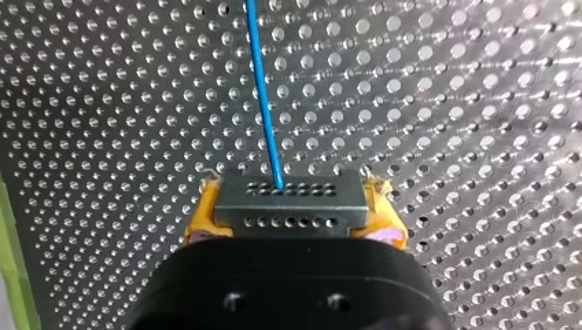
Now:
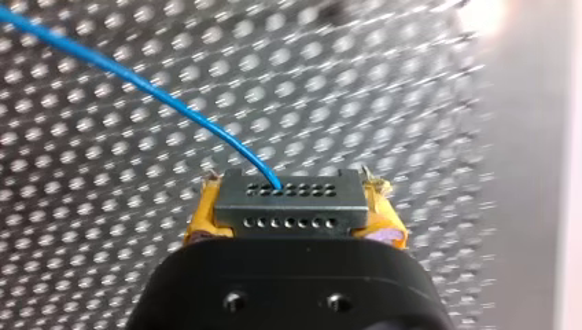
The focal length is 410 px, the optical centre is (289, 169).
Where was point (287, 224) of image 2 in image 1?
moved
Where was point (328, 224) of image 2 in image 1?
moved
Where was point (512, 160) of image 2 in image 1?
out of view
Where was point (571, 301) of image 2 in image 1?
out of view
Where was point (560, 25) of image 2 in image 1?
out of view
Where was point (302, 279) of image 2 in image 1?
on the gripper
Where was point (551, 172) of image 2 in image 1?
out of view
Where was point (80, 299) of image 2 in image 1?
out of view
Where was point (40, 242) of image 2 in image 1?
hidden
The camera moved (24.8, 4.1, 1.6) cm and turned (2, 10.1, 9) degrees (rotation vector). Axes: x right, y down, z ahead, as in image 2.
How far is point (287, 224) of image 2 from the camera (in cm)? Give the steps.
Same point in image 1: it moved, so can't triangulate
Depth ≈ 11.8 cm
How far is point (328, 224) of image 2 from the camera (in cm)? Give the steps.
Same point in image 1: it moved, so can't triangulate
Depth ≈ 11.8 cm
